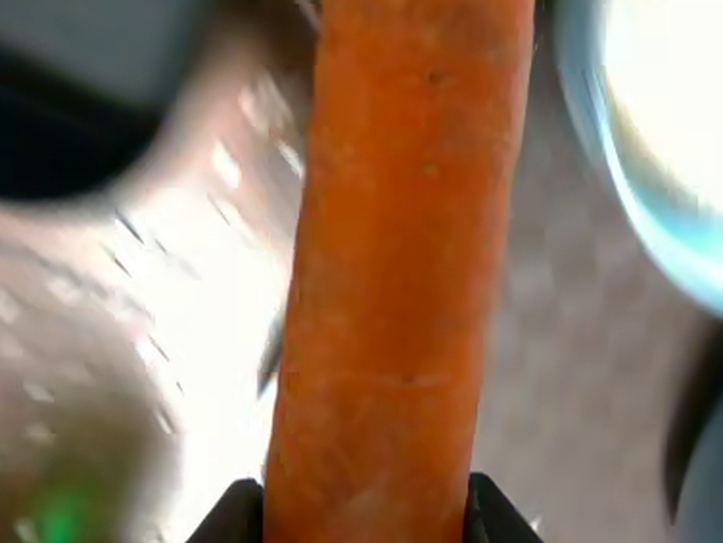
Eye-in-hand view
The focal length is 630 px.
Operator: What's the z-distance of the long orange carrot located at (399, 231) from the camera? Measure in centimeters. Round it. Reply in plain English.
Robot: Maybe 7cm.
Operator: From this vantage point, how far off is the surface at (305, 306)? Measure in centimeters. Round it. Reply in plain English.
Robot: Looks like 8cm.
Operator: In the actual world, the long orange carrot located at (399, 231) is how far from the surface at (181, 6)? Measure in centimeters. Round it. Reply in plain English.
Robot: That's roughly 10cm.
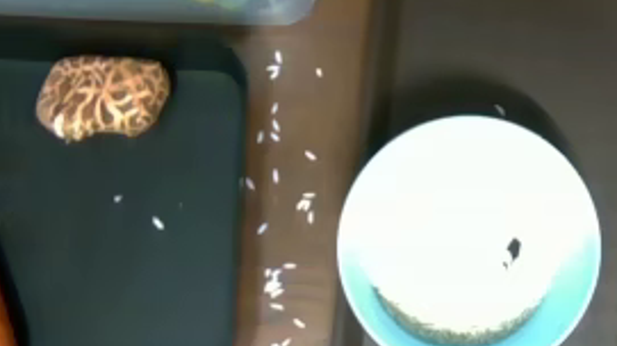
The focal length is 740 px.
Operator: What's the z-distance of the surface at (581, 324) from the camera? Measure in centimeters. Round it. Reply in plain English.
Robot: Maybe 36cm.
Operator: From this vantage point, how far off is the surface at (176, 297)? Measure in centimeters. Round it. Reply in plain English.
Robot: Looks like 39cm.
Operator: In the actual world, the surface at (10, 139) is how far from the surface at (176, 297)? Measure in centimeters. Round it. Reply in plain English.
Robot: That's roughly 12cm.
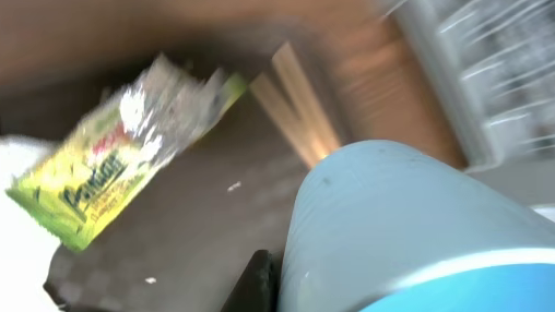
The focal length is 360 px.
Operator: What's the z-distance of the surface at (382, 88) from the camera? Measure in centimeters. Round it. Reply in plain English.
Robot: Maybe 31cm.
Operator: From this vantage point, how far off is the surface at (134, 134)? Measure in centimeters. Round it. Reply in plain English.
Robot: Looks like 23cm.
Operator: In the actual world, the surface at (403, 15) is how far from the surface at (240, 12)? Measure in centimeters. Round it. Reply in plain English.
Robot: That's roughly 14cm.
